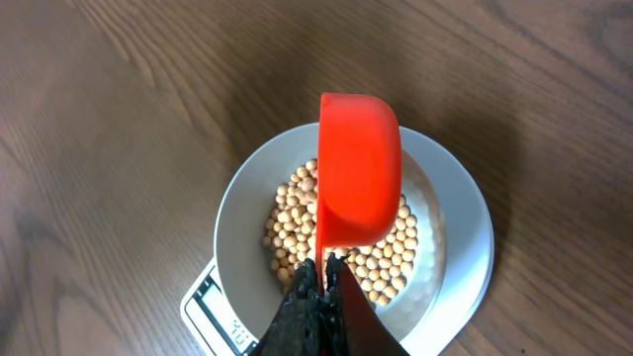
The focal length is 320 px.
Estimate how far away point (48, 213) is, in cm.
35.3
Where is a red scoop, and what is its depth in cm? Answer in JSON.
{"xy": [360, 169], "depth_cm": 9.9}
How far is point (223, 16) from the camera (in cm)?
33.6
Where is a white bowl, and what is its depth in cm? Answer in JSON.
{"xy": [237, 214], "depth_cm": 18.9}
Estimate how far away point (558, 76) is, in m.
0.22
